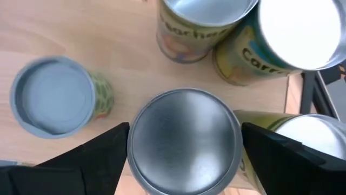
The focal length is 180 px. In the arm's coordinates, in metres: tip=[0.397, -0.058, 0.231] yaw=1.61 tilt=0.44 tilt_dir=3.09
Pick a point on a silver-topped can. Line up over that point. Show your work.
Silver-topped can: at (184, 141)
Spot straight below the gripper: (187, 128)
Offset right in the picture ≈ -0.004 m
Offset up in the picture ≈ -0.006 m
Picture right, in the arm's axes = (cos(yaw), sin(yaw)) = (cos(1.61), sin(1.61)) = (-0.039, 0.999)
Picture up, in the arm's axes = (-sin(yaw), cos(yaw)) = (-0.999, -0.039)
Move = offset right × picture right + offset up × picture up = -0.004 × (-0.039, 0.999) + (-0.006) × (-0.999, -0.039) = (0.006, -0.004) m
Target = tip + move = (0.397, -0.058) + (0.006, -0.004) = (0.403, -0.062) m
Length of the move = √(0.006² + (-0.004)²) = 0.007 m
Lined up already (within 0.02 m)? 0.007 < 0.02, so yes
